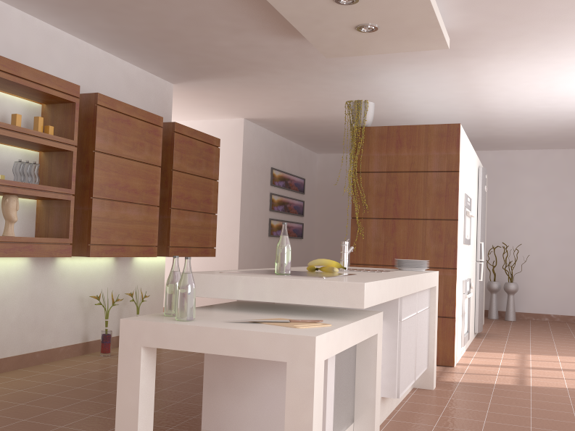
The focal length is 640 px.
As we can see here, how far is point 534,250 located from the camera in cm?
949

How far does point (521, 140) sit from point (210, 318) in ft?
24.5

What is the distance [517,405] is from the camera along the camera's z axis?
13.2ft

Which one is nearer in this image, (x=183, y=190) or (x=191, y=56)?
(x=191, y=56)

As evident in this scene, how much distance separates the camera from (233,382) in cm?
264

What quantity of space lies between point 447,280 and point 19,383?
10.9ft

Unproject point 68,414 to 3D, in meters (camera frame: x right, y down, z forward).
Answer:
(-1.15, 1.05, 3.35)

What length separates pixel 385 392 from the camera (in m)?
3.42

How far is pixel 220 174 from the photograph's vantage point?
8011mm

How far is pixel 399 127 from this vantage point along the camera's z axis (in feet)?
18.1

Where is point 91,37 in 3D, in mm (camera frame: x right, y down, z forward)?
(-1521, -1385, 4966)

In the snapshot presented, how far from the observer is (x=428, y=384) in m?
4.36

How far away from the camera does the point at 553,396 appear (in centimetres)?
430

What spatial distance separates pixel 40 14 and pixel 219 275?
286cm

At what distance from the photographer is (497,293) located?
9.64 metres

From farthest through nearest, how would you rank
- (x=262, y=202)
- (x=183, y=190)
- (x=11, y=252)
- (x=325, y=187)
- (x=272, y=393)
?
(x=325, y=187), (x=262, y=202), (x=183, y=190), (x=11, y=252), (x=272, y=393)

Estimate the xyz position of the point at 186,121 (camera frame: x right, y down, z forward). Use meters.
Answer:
(-1.29, -1.21, 8.23)

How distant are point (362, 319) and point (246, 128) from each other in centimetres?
568

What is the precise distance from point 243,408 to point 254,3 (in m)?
2.67

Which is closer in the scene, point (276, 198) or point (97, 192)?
point (97, 192)

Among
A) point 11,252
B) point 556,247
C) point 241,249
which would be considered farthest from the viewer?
point 556,247

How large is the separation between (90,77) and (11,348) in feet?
7.20

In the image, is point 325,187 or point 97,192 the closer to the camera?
point 97,192
